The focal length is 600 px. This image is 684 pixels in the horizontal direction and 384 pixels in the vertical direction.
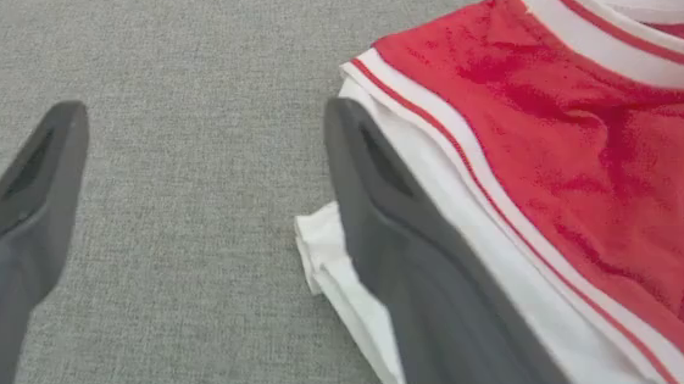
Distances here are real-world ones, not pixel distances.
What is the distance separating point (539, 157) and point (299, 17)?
5.13 inches

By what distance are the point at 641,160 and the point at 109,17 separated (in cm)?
24.6

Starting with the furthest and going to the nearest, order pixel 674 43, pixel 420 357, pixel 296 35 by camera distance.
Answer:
pixel 296 35 → pixel 674 43 → pixel 420 357

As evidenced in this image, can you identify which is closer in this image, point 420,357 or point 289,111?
point 420,357

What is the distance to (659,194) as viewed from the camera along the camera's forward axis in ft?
0.708

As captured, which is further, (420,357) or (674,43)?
(674,43)

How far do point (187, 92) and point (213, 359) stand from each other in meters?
0.121

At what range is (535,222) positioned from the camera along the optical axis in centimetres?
22.0

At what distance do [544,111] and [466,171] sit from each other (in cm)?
4.6

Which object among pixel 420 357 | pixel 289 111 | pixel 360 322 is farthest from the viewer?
pixel 289 111

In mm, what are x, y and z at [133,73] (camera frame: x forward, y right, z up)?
(272, -99, 56)

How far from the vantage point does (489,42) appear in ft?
0.805

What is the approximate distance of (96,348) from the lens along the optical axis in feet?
0.645

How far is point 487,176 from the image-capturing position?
22.3cm

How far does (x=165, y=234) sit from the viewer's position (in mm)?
221

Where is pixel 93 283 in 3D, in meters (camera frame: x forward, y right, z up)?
(0.208, -0.088, -0.034)

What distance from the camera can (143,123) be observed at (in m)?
0.252

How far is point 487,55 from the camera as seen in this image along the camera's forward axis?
24.5 cm

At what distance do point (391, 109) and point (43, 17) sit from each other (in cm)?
20.8

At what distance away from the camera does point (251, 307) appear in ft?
0.682

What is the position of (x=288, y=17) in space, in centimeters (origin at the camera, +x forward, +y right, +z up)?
(29.6, -2.5, 8.8)

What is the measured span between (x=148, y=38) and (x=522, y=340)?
25.7 cm

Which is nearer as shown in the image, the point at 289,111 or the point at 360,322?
the point at 360,322
